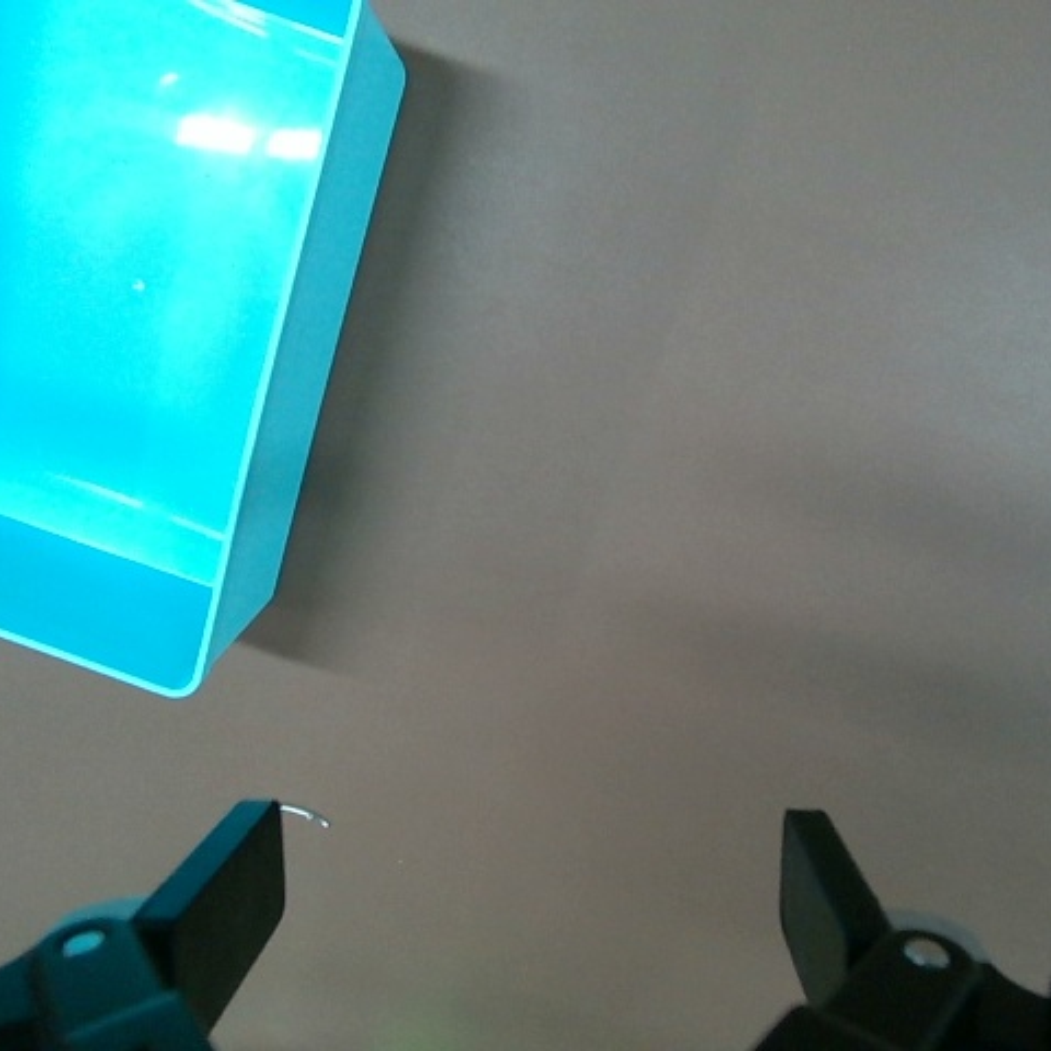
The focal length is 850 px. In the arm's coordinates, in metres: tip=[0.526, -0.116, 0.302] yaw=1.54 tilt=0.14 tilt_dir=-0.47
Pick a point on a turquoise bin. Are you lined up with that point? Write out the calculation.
Turquoise bin: at (130, 185)
Spot straight below the gripper: (602, 527)
Gap right in the image ≈ -0.244 m
Gap up in the image ≈ 0.184 m
Image right, in the arm's axes = (cos(yaw), sin(yaw)) = (cos(1.54), sin(1.54)) = (0.031, 1.000)
Image up, in the arm's axes = (-sin(yaw), cos(yaw)) = (-1.000, 0.031)
Move = gap right × image right + gap up × image up = -0.244 × (0.031, 1.000) + 0.184 × (-1.000, 0.031) = (-0.192, -0.238) m
New position = tip + move = (0.526, -0.116) + (-0.192, -0.238) = (0.334, -0.354) m
Distance to move = √((-0.192)² + (-0.238)²) = 0.306 m
Lined up (within 0.02 m)? 0.306 ≥ 0.02, so no
